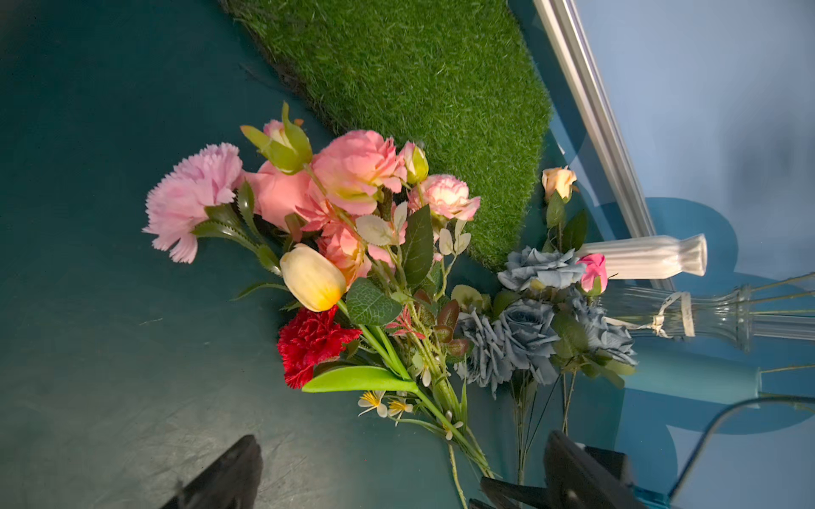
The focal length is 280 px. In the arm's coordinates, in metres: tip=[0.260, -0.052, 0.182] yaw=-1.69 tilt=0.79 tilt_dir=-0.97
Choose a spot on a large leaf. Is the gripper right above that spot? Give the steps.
Large leaf: pixel (372, 308)
Where the gripper would land: (291, 356)
Gap right in the picture ≈ 0.034 m
Gap up in the picture ≈ 0.031 m
Picture right, in the arm's axes = (cos(yaw), sin(yaw)) = (cos(-1.69), sin(-1.69)) = (-0.119, -0.993)
Picture up, in the arm's axes = (-sin(yaw), cos(yaw)) = (0.993, -0.119)
Move = gap right × picture right + gap up × picture up = 0.034 × (-0.119, -0.993) + 0.031 × (0.993, -0.119) = (0.027, -0.037) m
Goal = tip + move = (0.260, -0.052) + (0.027, -0.037) = (0.287, -0.089) m
Distance to move = √(0.027² + (-0.037)²) = 0.046 m
Lined up (within 0.02 m)? 0.046 ≥ 0.02, so no
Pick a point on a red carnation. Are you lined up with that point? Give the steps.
Red carnation: pixel (312, 342)
Where the gripper would land: (291, 356)
Gap right in the picture ≈ 0.011 m
Gap up in the picture ≈ 0.009 m
Picture right, in the arm's axes = (cos(yaw), sin(yaw)) = (cos(-1.69), sin(-1.69)) = (-0.119, -0.993)
Picture up, in the arm's axes = (-sin(yaw), cos(yaw)) = (0.993, -0.119)
Move = gap right × picture right + gap up × picture up = 0.011 × (-0.119, -0.993) + 0.009 × (0.993, -0.119) = (0.008, -0.012) m
Goal = tip + move = (0.260, -0.052) + (0.008, -0.012) = (0.268, -0.064) m
Distance to move = √(0.008² + (-0.012)²) = 0.014 m
Lined up (within 0.02 m)? 0.014 < 0.02, so yes
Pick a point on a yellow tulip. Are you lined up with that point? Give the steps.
Yellow tulip: pixel (312, 276)
Where the gripper would land: (291, 356)
Gap right in the picture ≈ 0.004 m
Gap up in the picture ≈ 0.051 m
Picture right, in the arm's axes = (cos(yaw), sin(yaw)) = (cos(-1.69), sin(-1.69)) = (-0.119, -0.993)
Picture up, in the arm's axes = (-sin(yaw), cos(yaw)) = (0.993, -0.119)
Move = gap right × picture right + gap up × picture up = 0.004 × (-0.119, -0.993) + 0.051 × (0.993, -0.119) = (0.050, -0.010) m
Goal = tip + move = (0.260, -0.052) + (0.050, -0.010) = (0.310, -0.062) m
Distance to move = √(0.050² + (-0.010)²) = 0.051 m
Lined up (within 0.02 m)? 0.051 ≥ 0.02, so no
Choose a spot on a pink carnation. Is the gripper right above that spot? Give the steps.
Pink carnation: pixel (202, 181)
Where the gripper would land: (291, 356)
Gap right in the picture ≈ -0.051 m
Gap up in the picture ≈ 0.100 m
Picture right, in the arm's axes = (cos(yaw), sin(yaw)) = (cos(-1.69), sin(-1.69)) = (-0.119, -0.993)
Picture up, in the arm's axes = (-sin(yaw), cos(yaw)) = (0.993, -0.119)
Move = gap right × picture right + gap up × picture up = -0.051 × (-0.119, -0.993) + 0.100 × (0.993, -0.119) = (0.105, 0.039) m
Goal = tip + move = (0.260, -0.052) + (0.105, 0.039) = (0.365, -0.013) m
Distance to move = √(0.105² + 0.039²) = 0.112 m
Lined up (within 0.02 m)? 0.112 ≥ 0.02, so no
